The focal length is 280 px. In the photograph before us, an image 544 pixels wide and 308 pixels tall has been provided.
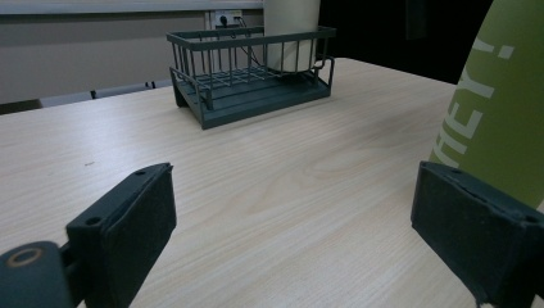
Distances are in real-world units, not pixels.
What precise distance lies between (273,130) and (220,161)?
3.68 inches

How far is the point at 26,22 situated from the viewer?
116.2cm

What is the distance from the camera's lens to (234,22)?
5.396 ft

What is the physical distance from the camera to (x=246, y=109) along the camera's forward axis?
375 millimetres

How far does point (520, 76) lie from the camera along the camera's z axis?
14.3 cm

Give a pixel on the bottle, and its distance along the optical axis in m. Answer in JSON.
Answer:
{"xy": [493, 96], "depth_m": 0.154}

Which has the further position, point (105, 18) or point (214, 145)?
point (105, 18)

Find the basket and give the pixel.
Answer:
(250, 71)

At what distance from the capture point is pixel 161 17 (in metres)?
1.43

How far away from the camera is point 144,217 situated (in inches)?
2.95

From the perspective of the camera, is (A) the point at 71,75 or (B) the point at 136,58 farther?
(B) the point at 136,58

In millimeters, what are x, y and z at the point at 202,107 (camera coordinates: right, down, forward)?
(-85, -57, 340)

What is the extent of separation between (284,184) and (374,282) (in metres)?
0.11

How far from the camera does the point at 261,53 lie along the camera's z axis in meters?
1.81

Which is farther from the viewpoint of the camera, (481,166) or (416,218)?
(481,166)

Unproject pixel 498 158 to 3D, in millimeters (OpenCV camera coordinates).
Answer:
(130, 3, 159)

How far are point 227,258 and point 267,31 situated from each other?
32.8 centimetres

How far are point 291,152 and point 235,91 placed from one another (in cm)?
14.3

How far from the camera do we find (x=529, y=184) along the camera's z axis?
0.522 ft
